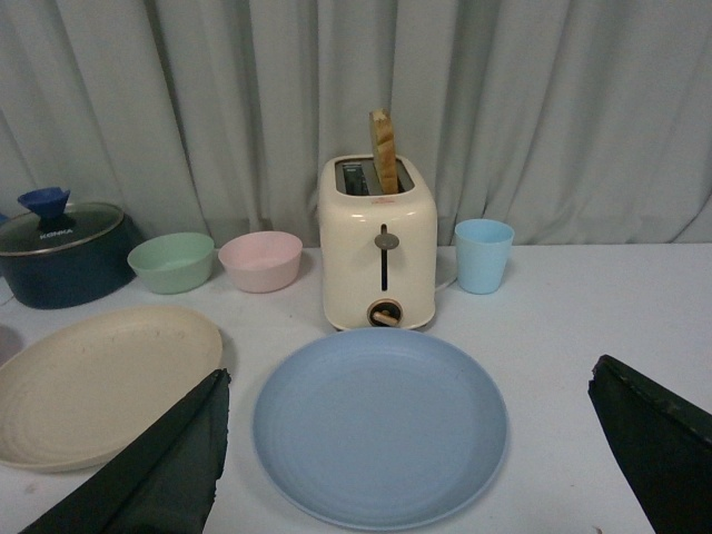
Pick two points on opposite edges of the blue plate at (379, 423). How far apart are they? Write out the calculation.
Actual size ≈ 21.9 cm
Edge pixels: (253, 429), (506, 429)
Apparent size = 506 - 253 = 253 px
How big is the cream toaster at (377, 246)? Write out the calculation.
Actual size ≈ 18.1 cm
Edge pixels: (377, 177), (377, 325)
Apparent size = 325 - 177 = 148 px
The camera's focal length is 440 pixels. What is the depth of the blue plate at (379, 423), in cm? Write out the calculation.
Depth = focal length * actual size / apparent size = 440 * 21.9 / 253 = 38.1 cm
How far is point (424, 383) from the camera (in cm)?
45.2
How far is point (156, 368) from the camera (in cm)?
48.2
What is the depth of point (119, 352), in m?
0.51
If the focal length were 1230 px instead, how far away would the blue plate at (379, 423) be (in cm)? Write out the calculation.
Depth = focal length * actual size / apparent size = 1230 * 21.9 / 253 = 106.5 cm
